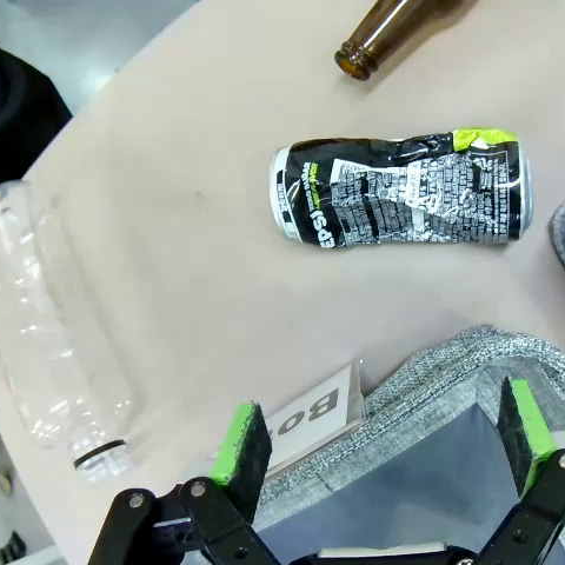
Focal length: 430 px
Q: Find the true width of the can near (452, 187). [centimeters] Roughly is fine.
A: I'd put it at 5 centimeters.
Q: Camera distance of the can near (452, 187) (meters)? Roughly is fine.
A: It's about 0.19 meters away.
